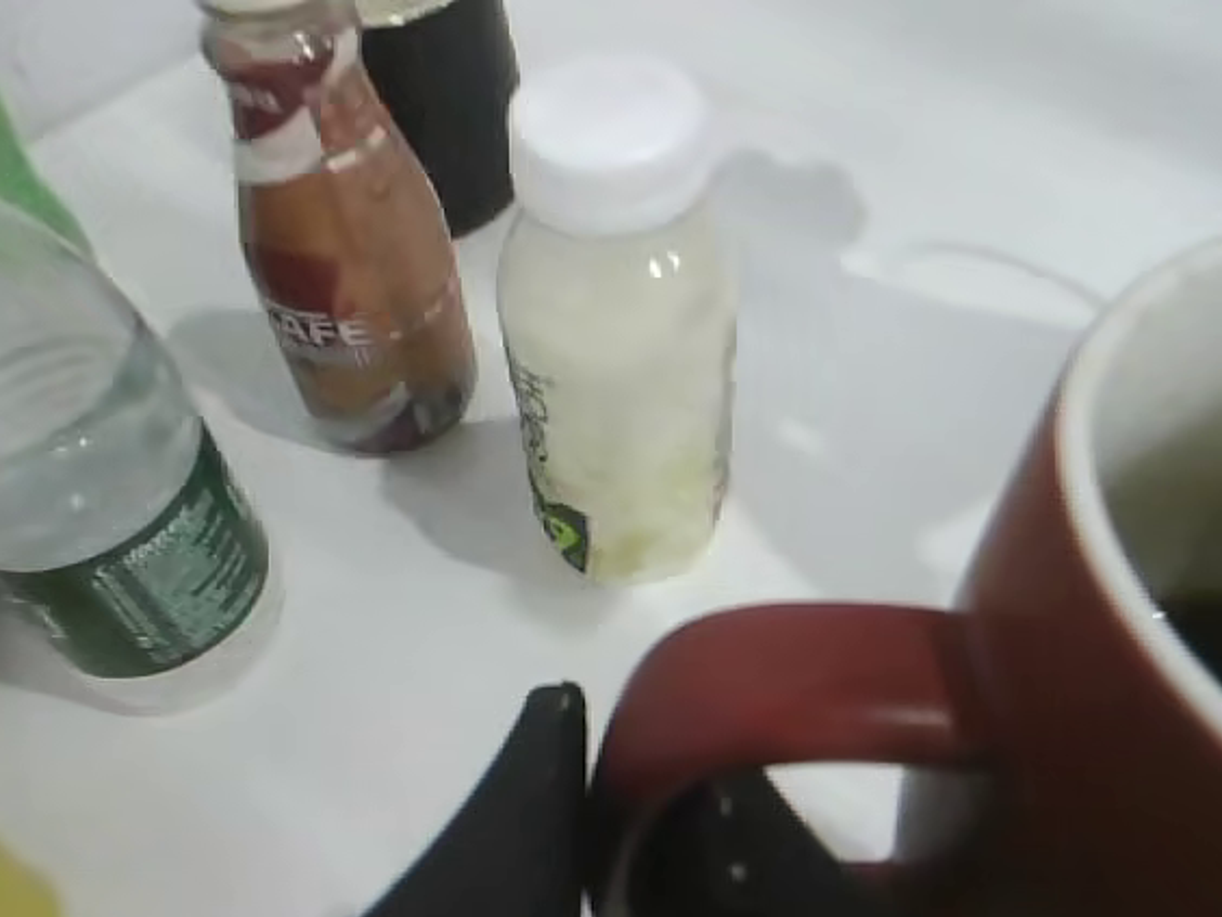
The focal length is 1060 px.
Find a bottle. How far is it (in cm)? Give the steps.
Pixel: (620, 298)
Edge pixels: (506, 335), (735, 301)
Span in pixels = √((735 − 506)² + (335 − 301)²) = 232 px
True span ≈ 5.0 cm
Depth = focal length × true span / span in pixels = 1060 × 5.0 / 232 = 22.8 cm
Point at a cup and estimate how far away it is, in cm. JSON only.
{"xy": [1110, 879], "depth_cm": 7.8}
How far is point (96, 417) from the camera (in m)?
0.212
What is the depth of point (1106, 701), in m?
0.074
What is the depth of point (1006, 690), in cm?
8.6
